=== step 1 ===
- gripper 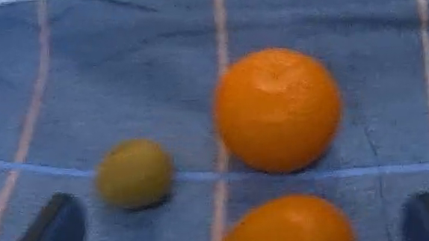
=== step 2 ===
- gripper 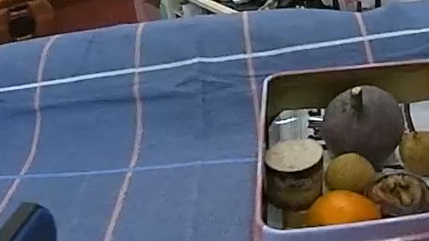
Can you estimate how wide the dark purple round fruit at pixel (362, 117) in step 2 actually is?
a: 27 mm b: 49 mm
b
